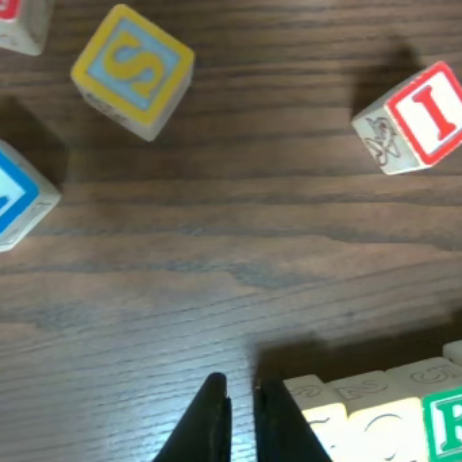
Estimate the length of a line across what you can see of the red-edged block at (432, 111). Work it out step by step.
True size: about 3.0 cm
Edges: (412, 80), (456, 146)
Size in pixels = sqrt((456 - 412)^2 + (146 - 80)^2) = 79 px
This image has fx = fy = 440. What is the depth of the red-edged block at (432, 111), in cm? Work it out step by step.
Depth = focal length * true size / size in pixels = 440 * 3.0 / 79 = 16.7 cm
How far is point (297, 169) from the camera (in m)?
0.184
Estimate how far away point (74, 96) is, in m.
0.168
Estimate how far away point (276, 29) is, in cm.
18.0
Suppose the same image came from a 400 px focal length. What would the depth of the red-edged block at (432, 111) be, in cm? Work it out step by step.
Depth = focal length * true size / size in pixels = 400 * 3.0 / 79 = 15.2 cm
